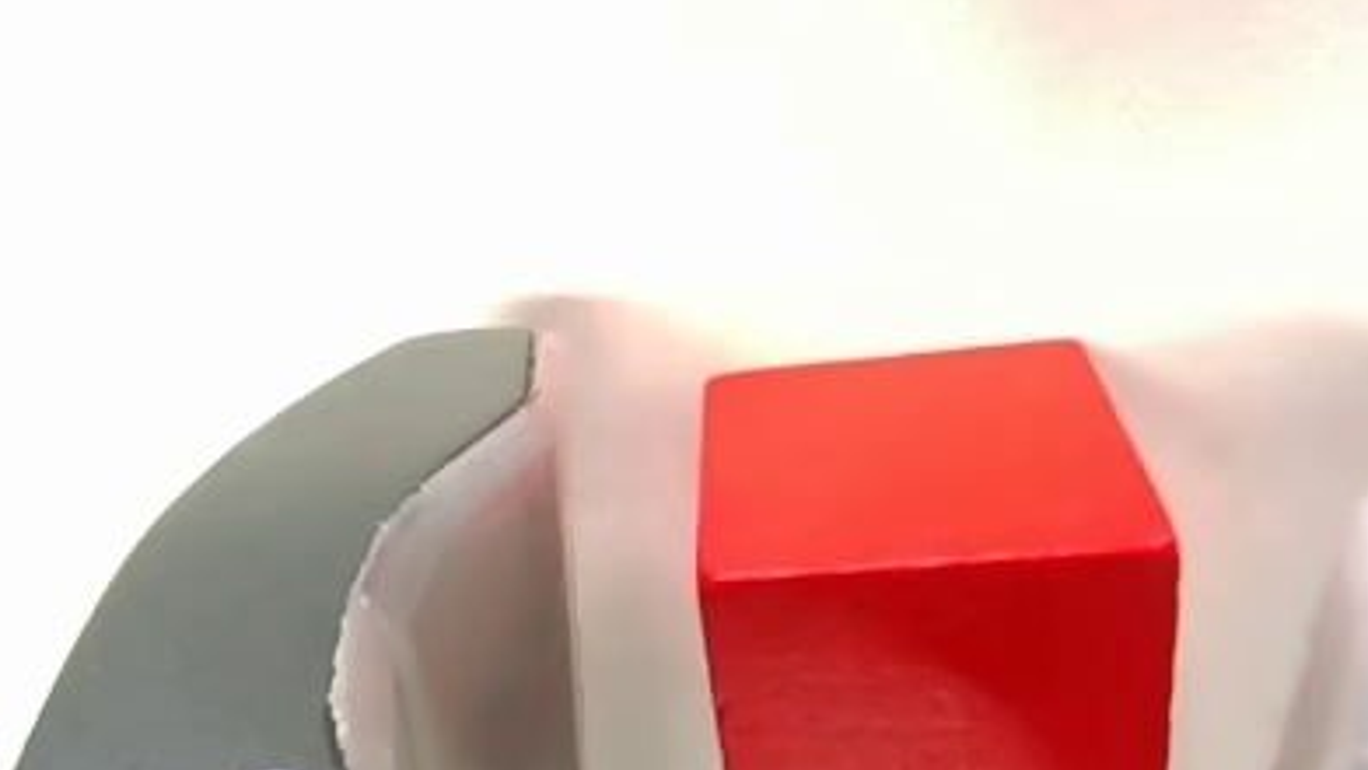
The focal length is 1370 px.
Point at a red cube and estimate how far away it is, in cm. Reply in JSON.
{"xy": [932, 537], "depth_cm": 11.5}
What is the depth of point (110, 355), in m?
0.160
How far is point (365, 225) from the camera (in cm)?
14.8
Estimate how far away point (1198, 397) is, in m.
0.146
